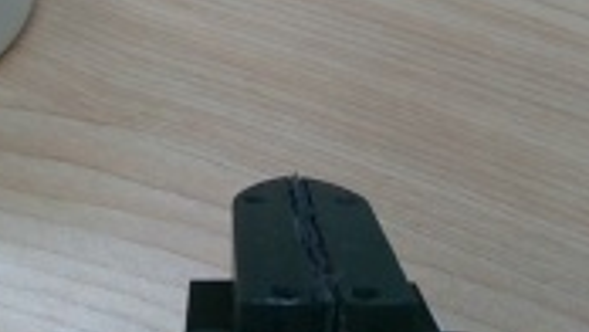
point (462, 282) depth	16.4 centimeters.
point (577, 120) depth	18.8 centimeters.
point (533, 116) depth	18.8 centimeters.
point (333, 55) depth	20.0 centimeters.
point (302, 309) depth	7.9 centimeters.
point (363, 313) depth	7.8 centimeters.
